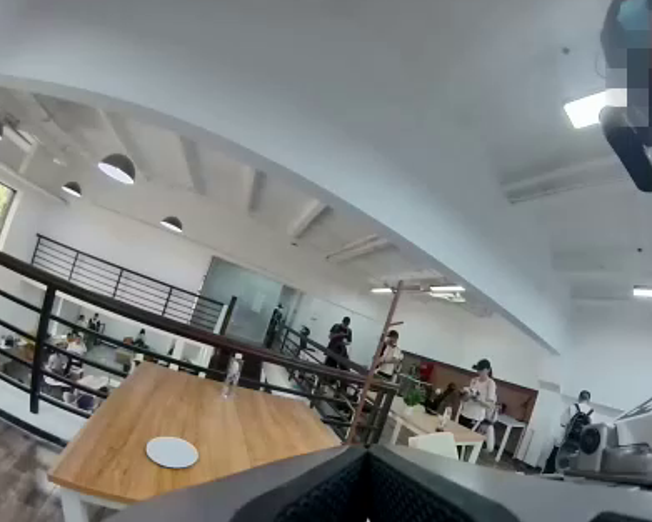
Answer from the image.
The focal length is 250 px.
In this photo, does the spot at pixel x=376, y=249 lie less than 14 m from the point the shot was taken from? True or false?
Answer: true
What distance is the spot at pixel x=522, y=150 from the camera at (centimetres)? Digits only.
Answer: 205.5
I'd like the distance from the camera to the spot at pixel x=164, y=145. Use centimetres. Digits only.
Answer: 473.8
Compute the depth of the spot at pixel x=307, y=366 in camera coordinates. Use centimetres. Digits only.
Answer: 162.0
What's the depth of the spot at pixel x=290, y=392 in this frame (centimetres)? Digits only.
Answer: 157.4
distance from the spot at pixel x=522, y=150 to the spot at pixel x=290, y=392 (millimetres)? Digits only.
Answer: 3018
